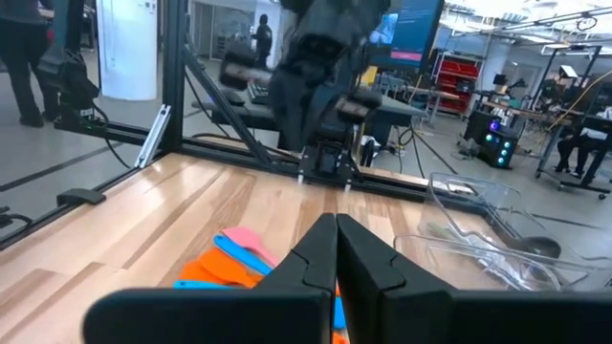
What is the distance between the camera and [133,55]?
142.08 inches

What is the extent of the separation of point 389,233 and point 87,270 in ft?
1.47

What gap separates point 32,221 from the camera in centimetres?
40.9

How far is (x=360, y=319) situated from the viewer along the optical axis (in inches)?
2.80

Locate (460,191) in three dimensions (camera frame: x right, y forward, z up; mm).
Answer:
(345, 703, -37)

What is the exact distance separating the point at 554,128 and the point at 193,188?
16.886 feet

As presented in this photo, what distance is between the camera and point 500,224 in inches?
25.21

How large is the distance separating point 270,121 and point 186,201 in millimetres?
555

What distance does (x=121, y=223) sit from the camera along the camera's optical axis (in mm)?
445

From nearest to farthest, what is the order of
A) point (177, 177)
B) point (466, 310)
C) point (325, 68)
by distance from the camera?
1. point (466, 310)
2. point (325, 68)
3. point (177, 177)

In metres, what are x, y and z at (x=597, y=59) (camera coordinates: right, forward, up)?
(3.639, 3.900, 1.455)

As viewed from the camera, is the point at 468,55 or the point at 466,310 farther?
the point at 468,55

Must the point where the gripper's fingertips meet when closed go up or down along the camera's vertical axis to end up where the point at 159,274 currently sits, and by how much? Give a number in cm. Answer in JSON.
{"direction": "down", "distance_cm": 9.9}

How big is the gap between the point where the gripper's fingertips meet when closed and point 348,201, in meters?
0.55

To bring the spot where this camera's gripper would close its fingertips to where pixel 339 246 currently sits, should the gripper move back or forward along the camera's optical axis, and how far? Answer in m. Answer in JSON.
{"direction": "back", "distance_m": 0.025}

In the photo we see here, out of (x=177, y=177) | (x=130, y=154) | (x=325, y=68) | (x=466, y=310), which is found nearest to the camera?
(x=466, y=310)

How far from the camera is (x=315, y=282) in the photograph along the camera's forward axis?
0.06 meters

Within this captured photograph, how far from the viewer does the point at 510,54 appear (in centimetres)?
437.6

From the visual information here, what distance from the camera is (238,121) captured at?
696 millimetres

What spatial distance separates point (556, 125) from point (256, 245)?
516.7cm

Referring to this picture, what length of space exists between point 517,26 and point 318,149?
501.8 cm

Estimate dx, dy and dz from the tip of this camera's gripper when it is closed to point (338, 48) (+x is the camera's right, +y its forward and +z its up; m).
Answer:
(0.020, 0.204, 0.146)

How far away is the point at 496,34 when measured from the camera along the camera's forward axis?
437.7 centimetres

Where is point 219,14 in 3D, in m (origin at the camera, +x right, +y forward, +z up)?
(-1.121, 3.916, 2.030)

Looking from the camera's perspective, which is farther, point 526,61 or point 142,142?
point 526,61

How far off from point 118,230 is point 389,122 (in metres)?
0.97

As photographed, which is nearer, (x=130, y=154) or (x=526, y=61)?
(x=130, y=154)
